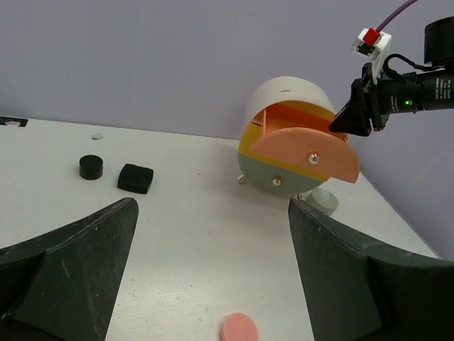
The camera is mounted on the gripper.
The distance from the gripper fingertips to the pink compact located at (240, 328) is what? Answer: roughly 347 millimeters
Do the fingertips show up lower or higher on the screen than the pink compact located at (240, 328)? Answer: higher
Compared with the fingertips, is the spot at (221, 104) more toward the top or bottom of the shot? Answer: top
